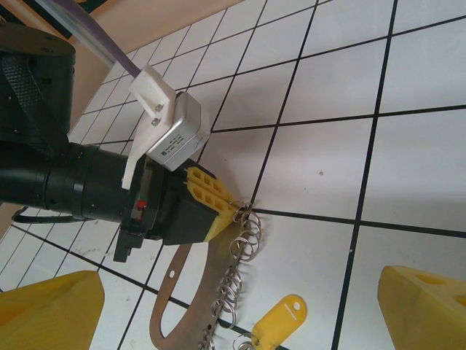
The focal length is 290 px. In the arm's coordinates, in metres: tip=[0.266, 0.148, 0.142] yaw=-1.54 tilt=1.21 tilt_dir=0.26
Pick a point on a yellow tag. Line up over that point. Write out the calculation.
Yellow tag: pixel (288, 313)
Going straight down, the gripper lands at: (350, 342)
Gap right in the image: about -0.038 m
Gap up in the image: about 0.022 m
Image right, in the arm's axes = (cos(yaw), sin(yaw)) = (cos(-1.54), sin(-1.54)) = (0.031, -1.000)
Image up, in the arm's axes = (-sin(yaw), cos(yaw)) = (1.000, 0.031)
Move = gap right * image right + gap up * image up = -0.038 * (0.031, -1.000) + 0.022 * (1.000, 0.031) = (0.021, 0.039) m
Target = tip + move = (0.266, 0.148) + (0.021, 0.039) = (0.287, 0.187) m
Length of the move = sqrt(0.021^2 + 0.039^2) = 0.044 m
Lined up already (within 0.02 m)? 0.044 >= 0.02, so no
